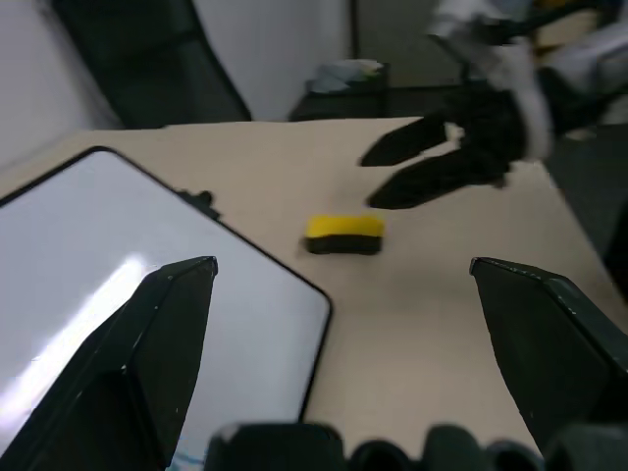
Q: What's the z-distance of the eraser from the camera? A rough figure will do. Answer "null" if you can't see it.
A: About 0.37 metres.
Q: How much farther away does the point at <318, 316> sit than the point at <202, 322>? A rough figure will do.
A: About 0.21 metres.
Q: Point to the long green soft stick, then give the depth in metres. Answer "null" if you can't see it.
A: null
